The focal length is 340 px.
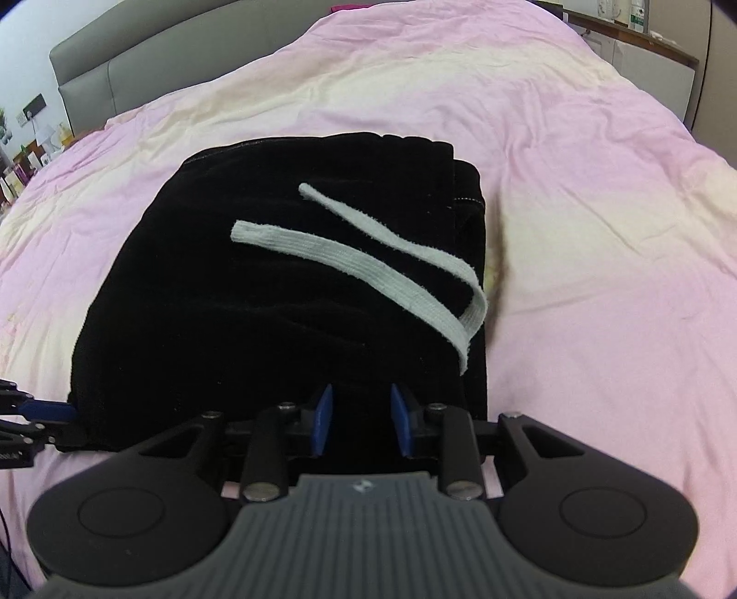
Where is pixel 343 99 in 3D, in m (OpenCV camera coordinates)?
(-0.034, -0.324, 0.461)

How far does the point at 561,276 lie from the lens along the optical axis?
0.730 ft

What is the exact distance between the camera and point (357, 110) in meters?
0.419

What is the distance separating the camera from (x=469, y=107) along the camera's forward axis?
14.18 inches

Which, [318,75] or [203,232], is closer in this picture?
[203,232]

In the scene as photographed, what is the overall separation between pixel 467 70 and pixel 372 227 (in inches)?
18.18

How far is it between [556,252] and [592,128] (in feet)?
0.925

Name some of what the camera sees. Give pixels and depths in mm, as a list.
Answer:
- drawstring [369, 263]: 159 mm
- bedspread [576, 231]: 251 mm
- pants [240, 304]: 164 mm
- grey headboard [138, 60]: 785 mm

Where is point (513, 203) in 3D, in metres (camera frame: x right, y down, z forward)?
(0.131, -0.093, 0.276)

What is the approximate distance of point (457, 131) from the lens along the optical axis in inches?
13.38

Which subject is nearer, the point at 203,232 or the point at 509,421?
the point at 509,421

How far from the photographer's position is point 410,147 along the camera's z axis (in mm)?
201

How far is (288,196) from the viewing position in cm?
19.5

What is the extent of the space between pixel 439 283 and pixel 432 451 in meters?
0.089

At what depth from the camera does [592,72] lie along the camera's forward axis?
448mm

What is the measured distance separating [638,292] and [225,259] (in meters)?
0.290

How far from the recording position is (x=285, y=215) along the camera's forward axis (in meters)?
0.183

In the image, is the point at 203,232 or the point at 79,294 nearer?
the point at 203,232
